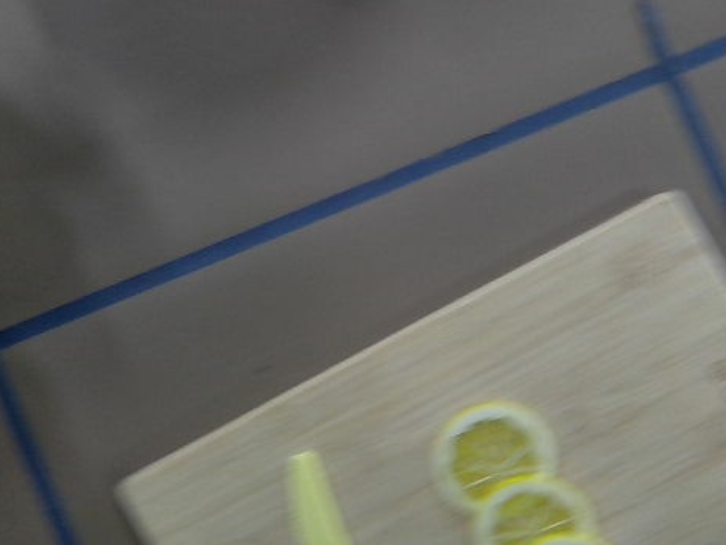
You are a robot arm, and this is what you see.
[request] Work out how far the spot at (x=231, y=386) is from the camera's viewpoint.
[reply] Somewhere near 393 mm.
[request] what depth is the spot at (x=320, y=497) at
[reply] I'd estimate 380 mm.
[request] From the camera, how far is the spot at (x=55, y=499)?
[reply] Roughly 396 mm from the viewpoint.
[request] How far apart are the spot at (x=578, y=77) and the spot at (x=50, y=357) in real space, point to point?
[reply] They're about 324 mm apart.
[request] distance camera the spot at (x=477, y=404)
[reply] Roughly 377 mm.
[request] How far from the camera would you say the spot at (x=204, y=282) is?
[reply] 393 mm.
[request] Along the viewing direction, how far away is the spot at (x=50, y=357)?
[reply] About 396 mm.
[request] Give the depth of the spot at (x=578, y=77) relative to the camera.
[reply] I'd say 387 mm.
